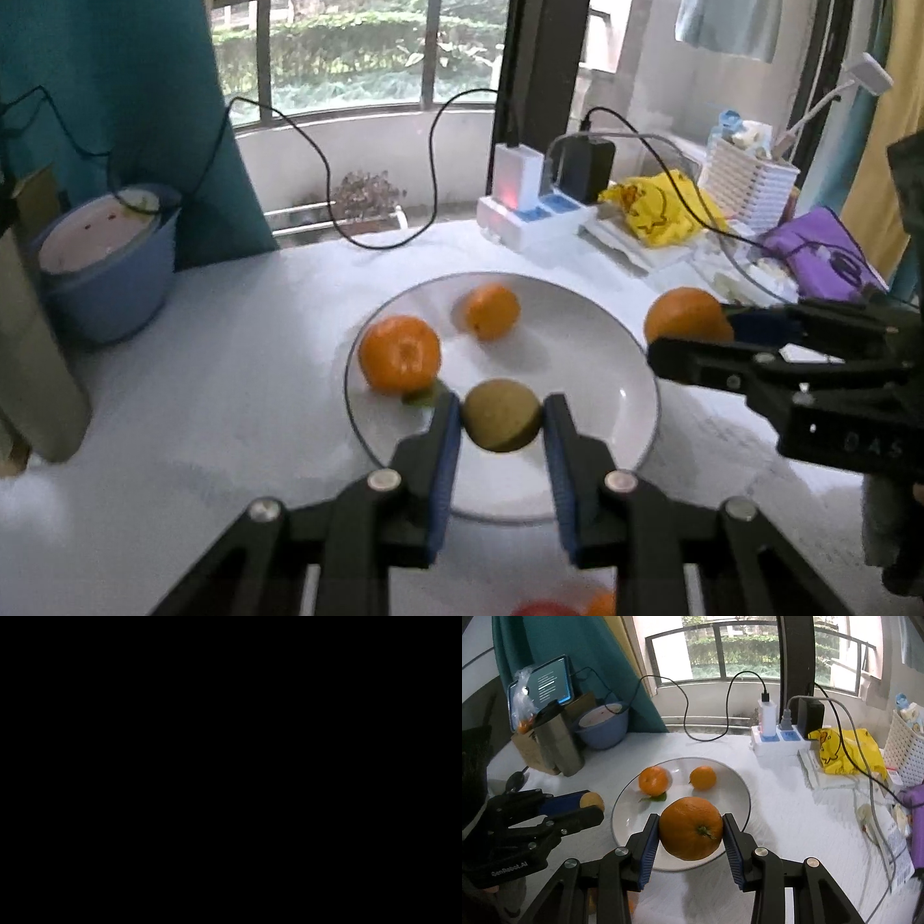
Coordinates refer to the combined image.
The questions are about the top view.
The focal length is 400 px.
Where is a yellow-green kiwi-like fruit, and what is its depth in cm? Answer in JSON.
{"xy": [502, 415], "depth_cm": 11.2}
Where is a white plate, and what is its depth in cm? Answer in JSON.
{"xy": [587, 342], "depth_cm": 26.1}
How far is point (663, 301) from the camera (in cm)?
15.9
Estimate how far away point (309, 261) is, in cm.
31.7
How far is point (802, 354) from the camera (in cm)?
28.8
